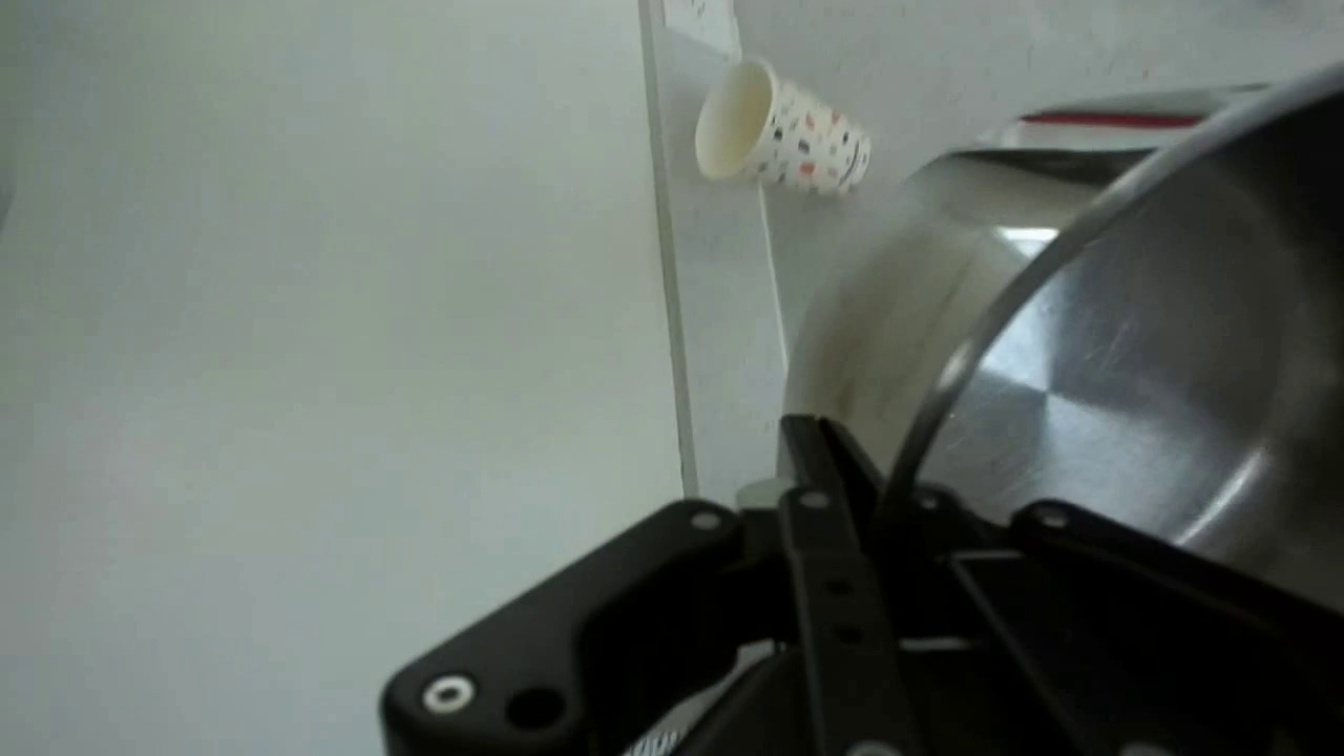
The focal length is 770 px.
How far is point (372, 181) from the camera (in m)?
0.51
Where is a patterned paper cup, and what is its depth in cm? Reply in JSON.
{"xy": [777, 138], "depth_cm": 53.9}
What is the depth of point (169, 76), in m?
0.46
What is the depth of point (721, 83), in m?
0.58
